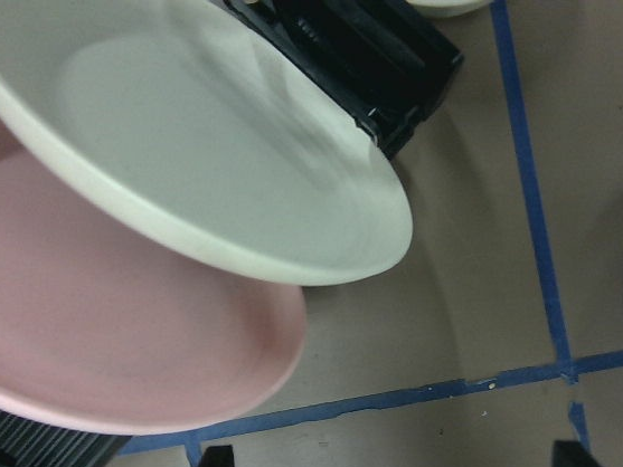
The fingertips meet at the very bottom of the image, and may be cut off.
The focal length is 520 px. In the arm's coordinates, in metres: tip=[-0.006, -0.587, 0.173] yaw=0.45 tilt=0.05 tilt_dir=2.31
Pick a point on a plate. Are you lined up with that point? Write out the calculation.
Plate: at (156, 103)
Going straight down, the gripper lands at: (372, 345)
Offset right in the picture ≈ -0.082 m
Offset up in the picture ≈ 0.117 m
Picture right, in the arm's axes = (cos(yaw), sin(yaw)) = (cos(0.45), sin(0.45)) = (0.900, 0.435)
Picture up, in the arm's axes = (-sin(yaw), cos(yaw)) = (-0.435, 0.900)
Move = offset right * picture right + offset up * picture up = -0.082 * (0.900, 0.435) + 0.117 * (-0.435, 0.900) = (-0.125, 0.070) m
Target = tip + move = (-0.006, -0.587) + (-0.125, 0.070) = (-0.131, -0.517) m
Length of the move = sqrt((-0.125)^2 + 0.070^2) = 0.143 m
Lined up (within 0.02 m)? 0.143 >= 0.02, so no
